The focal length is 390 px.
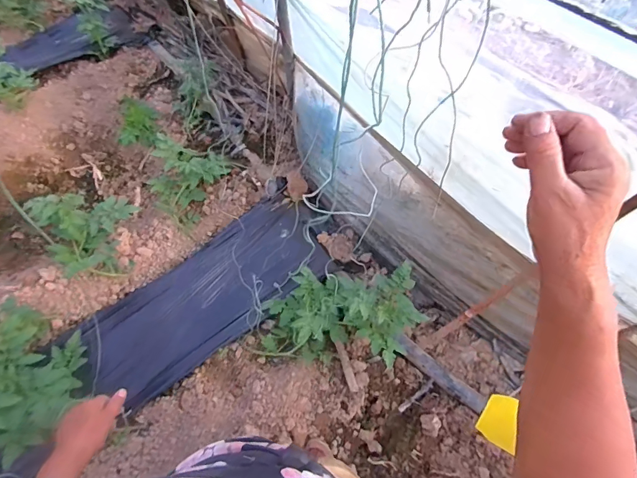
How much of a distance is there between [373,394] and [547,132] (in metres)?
1.217

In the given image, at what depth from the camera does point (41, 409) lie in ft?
3.323

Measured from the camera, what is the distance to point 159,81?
2050 mm

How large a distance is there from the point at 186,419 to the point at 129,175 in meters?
1.187

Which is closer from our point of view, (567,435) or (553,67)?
(567,435)

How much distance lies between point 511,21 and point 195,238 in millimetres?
2127

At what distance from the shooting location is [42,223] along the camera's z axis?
52.73 inches

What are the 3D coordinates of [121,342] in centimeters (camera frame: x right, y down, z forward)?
(-69.8, 36.6, 132.1)

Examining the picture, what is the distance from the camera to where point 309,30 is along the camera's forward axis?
1.390 meters

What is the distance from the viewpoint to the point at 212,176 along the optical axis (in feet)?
5.172

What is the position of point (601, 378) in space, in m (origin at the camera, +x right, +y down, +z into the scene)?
(0.222, 0.110, 0.326)

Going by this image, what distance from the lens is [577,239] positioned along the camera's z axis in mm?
312

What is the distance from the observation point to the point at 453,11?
95.10 inches

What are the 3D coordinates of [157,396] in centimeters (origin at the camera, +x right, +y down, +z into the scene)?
(-53.9, 52.2, 125.2)

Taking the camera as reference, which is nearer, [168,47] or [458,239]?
[458,239]

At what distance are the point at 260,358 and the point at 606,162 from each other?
4.099 feet

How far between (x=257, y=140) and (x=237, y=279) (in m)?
0.701

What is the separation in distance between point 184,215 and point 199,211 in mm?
66

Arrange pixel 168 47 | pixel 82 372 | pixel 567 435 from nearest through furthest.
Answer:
pixel 567 435 → pixel 82 372 → pixel 168 47

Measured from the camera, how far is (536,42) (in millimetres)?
2240

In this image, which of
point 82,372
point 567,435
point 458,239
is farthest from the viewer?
point 458,239

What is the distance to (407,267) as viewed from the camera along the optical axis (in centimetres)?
127.2
